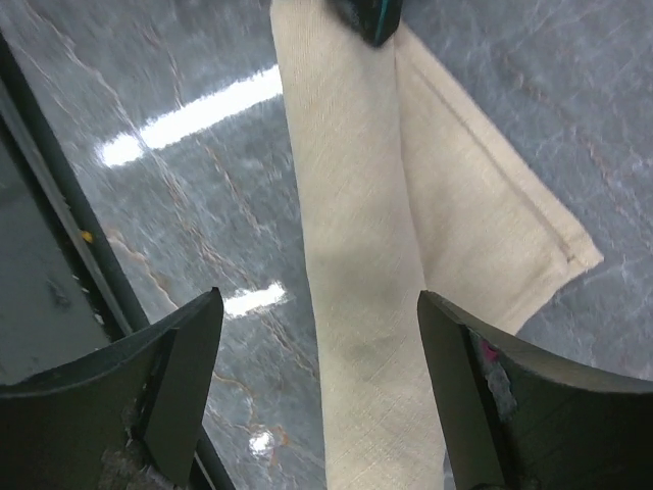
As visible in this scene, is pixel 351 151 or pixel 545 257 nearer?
pixel 351 151

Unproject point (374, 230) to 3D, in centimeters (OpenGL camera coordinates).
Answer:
(2.1, 0.7, -16.6)

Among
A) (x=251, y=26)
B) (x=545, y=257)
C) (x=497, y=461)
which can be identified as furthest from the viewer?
(x=545, y=257)

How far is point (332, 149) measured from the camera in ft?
0.543

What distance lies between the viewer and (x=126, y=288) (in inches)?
8.33

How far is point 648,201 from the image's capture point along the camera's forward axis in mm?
202

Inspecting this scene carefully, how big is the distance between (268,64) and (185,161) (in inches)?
2.45

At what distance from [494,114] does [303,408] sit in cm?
18.5

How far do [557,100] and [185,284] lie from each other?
209 millimetres

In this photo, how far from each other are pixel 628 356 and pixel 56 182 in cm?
31.9

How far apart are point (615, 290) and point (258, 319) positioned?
0.629 ft

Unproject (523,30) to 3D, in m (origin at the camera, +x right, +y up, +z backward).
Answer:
(0.094, 0.102, -0.186)

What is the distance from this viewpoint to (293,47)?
0.168 m

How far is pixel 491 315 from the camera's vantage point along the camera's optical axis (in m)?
0.213

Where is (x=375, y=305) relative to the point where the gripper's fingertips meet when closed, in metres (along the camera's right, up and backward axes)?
(0.023, -0.004, -0.018)

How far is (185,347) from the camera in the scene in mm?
109

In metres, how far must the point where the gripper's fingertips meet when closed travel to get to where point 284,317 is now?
0.070

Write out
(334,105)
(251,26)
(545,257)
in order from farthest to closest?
(545,257) → (251,26) → (334,105)

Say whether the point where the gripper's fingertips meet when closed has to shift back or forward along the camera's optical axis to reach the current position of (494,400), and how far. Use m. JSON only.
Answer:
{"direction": "back", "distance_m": 0.065}

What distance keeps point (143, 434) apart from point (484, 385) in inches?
2.96

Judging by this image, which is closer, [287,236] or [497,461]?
[497,461]

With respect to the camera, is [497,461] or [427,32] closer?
[497,461]

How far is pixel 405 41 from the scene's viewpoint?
0.186 meters

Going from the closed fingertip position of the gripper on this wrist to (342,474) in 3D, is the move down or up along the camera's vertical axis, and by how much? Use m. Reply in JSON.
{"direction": "down", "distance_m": 0.080}

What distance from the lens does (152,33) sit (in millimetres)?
186

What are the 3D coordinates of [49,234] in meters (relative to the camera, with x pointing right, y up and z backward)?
(-0.142, 0.006, -0.204)

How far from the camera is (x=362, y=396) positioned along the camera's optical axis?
6.62 inches
